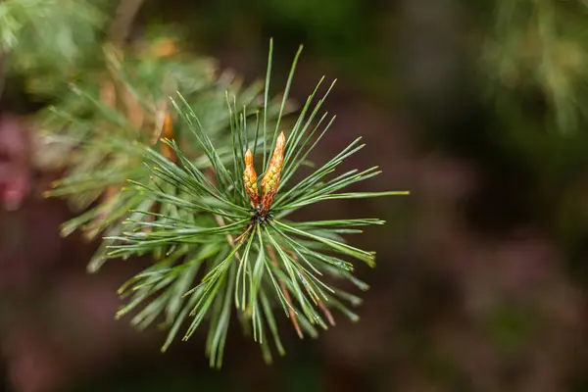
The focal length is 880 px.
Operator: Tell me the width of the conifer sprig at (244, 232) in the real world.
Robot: Around 108 millimeters.
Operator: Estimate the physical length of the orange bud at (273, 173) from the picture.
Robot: Around 30 millimeters.
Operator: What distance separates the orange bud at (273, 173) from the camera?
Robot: Around 323 millimeters.
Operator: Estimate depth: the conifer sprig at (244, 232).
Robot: Around 335 millimeters.
